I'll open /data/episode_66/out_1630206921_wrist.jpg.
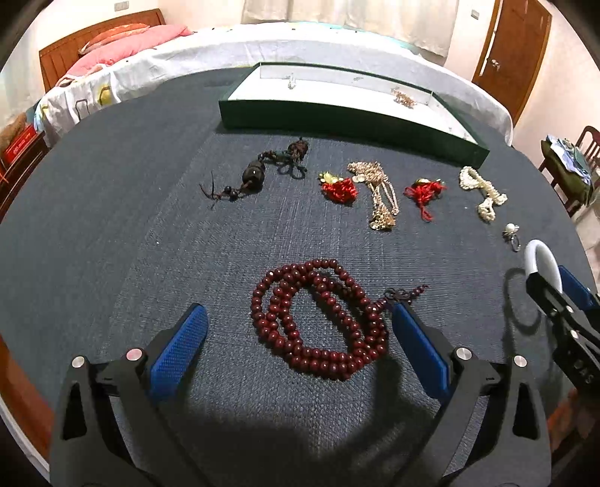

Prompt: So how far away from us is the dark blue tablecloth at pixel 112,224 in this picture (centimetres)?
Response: 14 centimeters.

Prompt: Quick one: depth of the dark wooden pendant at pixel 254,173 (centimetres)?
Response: 16 centimeters.

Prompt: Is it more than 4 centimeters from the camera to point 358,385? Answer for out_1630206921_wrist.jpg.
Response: Yes.

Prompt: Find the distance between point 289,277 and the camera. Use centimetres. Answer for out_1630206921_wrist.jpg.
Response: 12 centimeters.

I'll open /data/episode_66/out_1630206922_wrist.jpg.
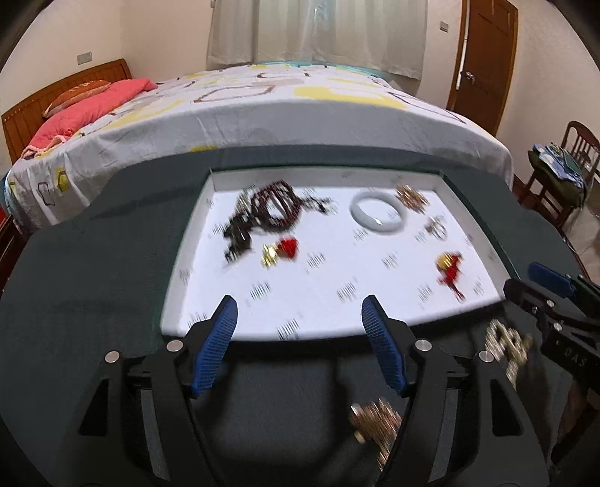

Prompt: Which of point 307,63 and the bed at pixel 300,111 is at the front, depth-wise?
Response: The bed at pixel 300,111.

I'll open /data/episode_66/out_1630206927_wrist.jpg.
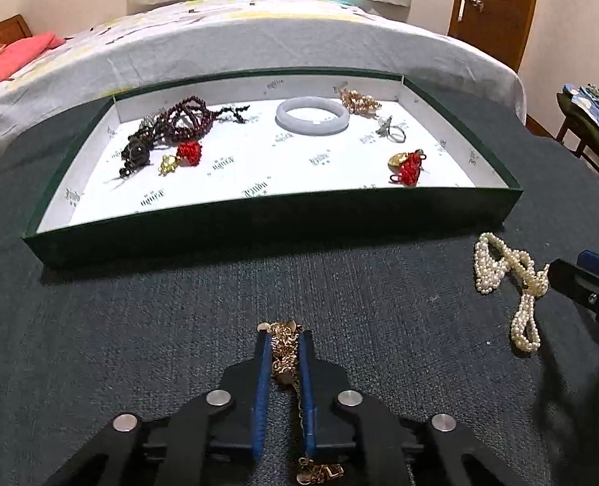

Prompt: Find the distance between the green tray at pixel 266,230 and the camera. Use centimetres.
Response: 16 centimeters.

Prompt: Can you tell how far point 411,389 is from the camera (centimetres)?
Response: 12 centimeters.

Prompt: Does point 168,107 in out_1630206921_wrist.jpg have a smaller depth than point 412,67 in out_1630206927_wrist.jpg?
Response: Yes.

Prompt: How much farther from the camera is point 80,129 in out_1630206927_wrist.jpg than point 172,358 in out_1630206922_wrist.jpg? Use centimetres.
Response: 23 centimeters.

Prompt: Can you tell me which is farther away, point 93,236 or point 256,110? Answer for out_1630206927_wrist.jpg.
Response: Point 256,110.

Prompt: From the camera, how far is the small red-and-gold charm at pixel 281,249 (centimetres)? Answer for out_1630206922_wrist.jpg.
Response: 21 centimeters.

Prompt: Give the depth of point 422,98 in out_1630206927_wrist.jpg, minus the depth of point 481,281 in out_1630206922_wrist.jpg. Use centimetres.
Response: 8 centimeters.

